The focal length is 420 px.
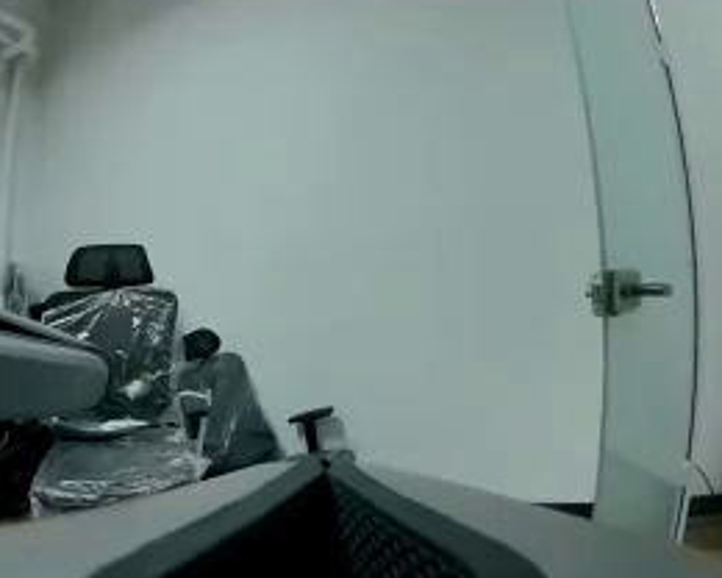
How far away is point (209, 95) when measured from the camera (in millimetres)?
1907

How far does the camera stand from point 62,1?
93.60 inches

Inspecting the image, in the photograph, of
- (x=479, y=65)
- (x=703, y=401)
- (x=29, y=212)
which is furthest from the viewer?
(x=29, y=212)

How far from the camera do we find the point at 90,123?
7.206 ft

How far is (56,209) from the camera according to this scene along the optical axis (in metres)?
2.290

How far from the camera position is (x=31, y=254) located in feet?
7.805

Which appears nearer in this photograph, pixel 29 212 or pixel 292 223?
pixel 292 223

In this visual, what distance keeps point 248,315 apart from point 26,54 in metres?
2.448

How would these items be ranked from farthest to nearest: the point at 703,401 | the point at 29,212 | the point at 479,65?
the point at 29,212 > the point at 479,65 > the point at 703,401

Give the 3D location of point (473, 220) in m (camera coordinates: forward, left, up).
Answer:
(1.524, -0.420, 0.251)

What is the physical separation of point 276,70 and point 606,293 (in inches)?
68.99

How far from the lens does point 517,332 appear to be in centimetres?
147.9

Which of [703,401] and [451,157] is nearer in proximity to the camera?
[703,401]

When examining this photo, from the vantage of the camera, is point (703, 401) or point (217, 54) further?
point (217, 54)

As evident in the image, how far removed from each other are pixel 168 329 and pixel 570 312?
56.90 inches

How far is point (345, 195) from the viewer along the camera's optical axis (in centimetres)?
169.0

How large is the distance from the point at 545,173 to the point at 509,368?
0.718m

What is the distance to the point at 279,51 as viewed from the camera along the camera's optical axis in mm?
1778

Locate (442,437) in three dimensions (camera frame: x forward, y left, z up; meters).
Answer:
(1.577, -0.320, -0.576)

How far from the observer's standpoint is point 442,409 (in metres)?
1.576

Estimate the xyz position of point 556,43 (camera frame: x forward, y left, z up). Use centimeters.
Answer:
(139.0, -76.6, 93.3)

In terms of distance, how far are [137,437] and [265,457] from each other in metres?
0.583

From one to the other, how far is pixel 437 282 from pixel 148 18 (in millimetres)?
2291
